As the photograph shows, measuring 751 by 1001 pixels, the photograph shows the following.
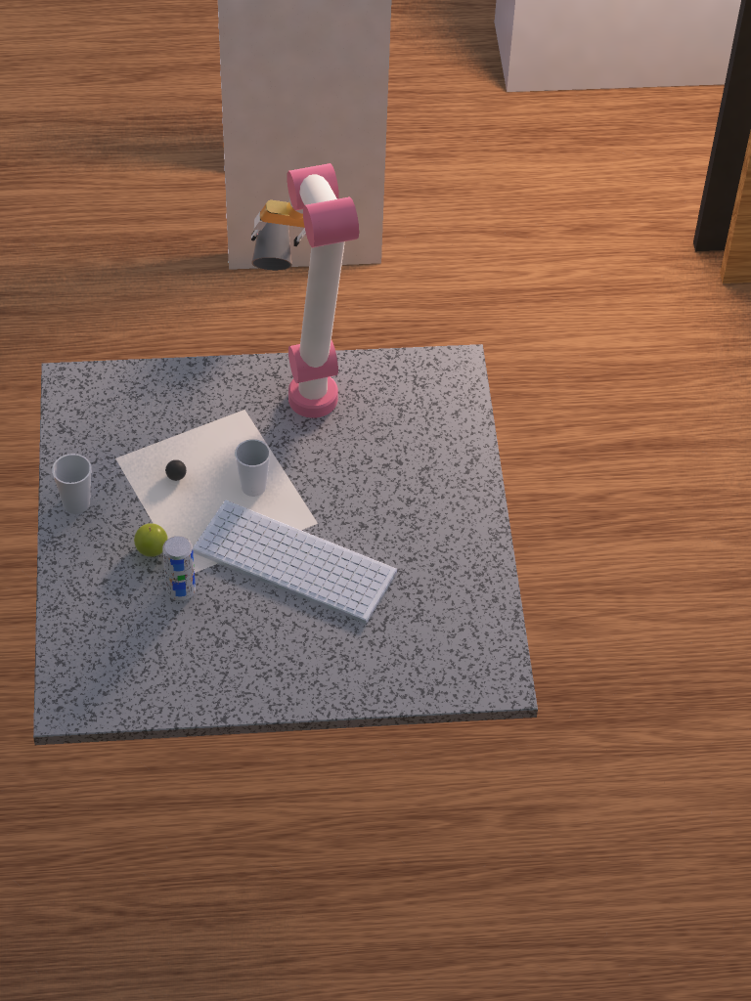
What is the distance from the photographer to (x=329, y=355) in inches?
159.42

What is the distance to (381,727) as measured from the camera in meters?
4.66

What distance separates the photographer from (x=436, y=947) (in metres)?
4.33

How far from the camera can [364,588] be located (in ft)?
12.70

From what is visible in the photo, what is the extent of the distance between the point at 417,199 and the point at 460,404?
5.361 feet

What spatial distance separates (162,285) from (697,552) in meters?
1.55

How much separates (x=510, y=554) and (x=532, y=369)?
4.735 ft

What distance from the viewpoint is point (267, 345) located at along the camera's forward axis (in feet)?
17.55

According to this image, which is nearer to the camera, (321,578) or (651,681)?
(321,578)

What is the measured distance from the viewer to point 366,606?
12.620ft

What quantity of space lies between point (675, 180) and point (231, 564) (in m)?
2.36

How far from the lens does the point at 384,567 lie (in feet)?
12.80

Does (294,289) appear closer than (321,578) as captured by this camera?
No

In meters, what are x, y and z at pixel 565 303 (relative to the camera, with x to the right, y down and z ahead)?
(0.489, -0.507, 5.465)

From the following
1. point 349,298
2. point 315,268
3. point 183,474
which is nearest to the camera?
point 315,268

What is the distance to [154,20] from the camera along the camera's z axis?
240.96 inches

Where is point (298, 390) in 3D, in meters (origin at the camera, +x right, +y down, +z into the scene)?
(-0.149, -0.214, 4.140)
